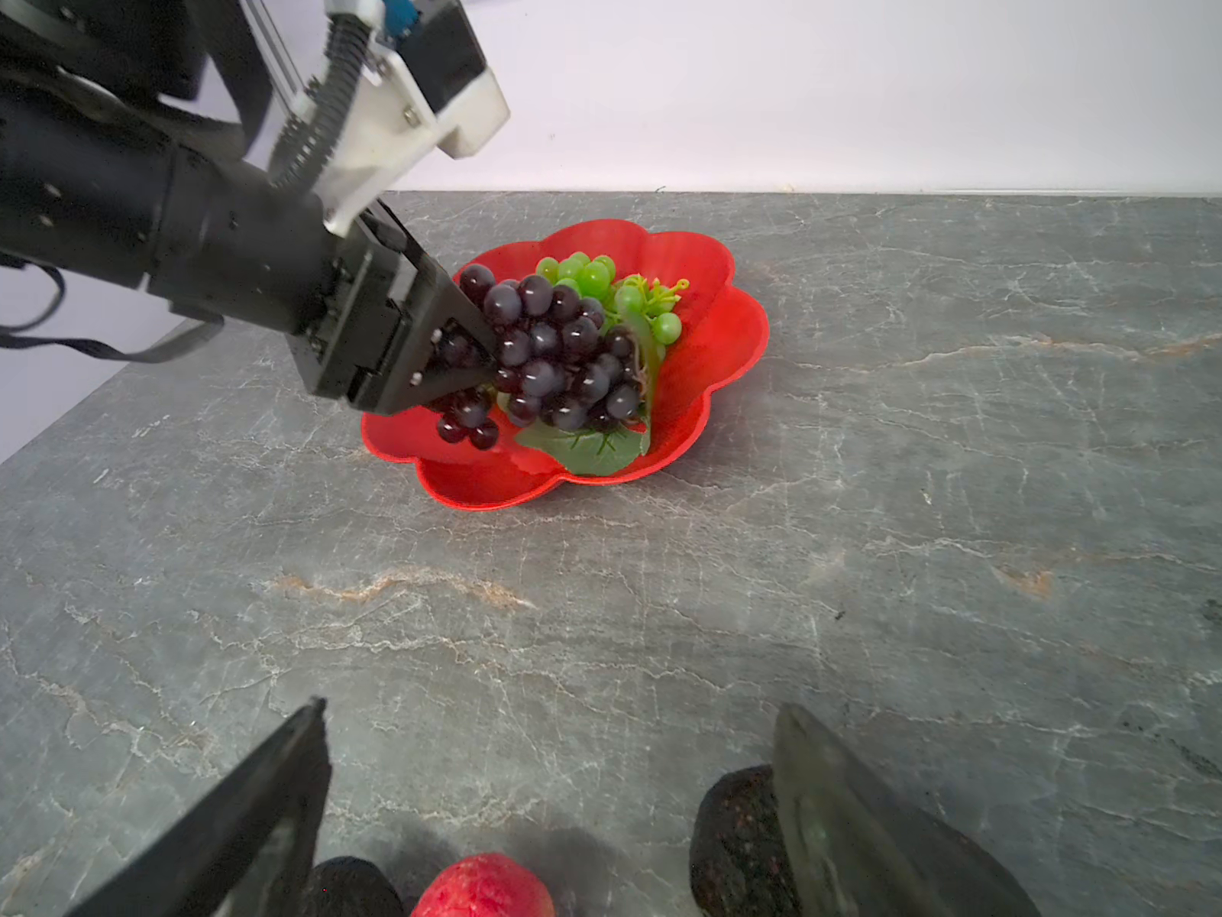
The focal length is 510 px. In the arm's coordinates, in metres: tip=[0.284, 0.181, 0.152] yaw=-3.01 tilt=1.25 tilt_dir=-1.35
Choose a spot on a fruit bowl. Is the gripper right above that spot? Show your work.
Fruit bowl: at (721, 350)
Going straight down, the gripper lands at: (642, 852)
Offset right in the picture ≈ 0.082 m
Offset up in the picture ≈ 0.219 m
Picture right, in the arm's axes = (cos(yaw), sin(yaw)) = (cos(-3.01), sin(-3.01)) = (-0.991, -0.131)
Picture up, in the arm's axes = (-sin(yaw), cos(yaw)) = (0.131, -0.991)
Move = offset right · picture right + offset up · picture up = 0.082 · (-0.991, -0.131) + 0.219 · (0.131, -0.991) = (-0.053, -0.228) m
Goal = tip + move = (0.284, 0.181) + (-0.053, -0.228) = (0.231, -0.047) m
Distance to move = √((-0.053)² + (-0.228)²) = 0.234 m
Lined up (within 0.02 m)? 0.234 ≥ 0.02, so no
